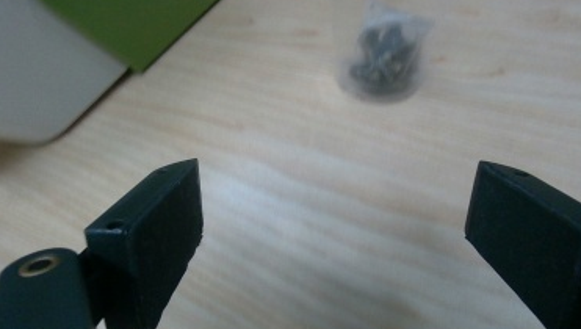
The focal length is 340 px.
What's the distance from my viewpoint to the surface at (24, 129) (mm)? That's 172 millimetres.
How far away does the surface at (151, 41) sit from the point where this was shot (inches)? 8.6 inches or so.
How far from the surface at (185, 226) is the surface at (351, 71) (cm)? I'd say 13.3 centimetres.
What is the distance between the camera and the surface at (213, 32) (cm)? That's 24.4 centimetres.
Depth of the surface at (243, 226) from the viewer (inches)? 5.8 inches.
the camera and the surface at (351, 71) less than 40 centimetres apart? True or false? True
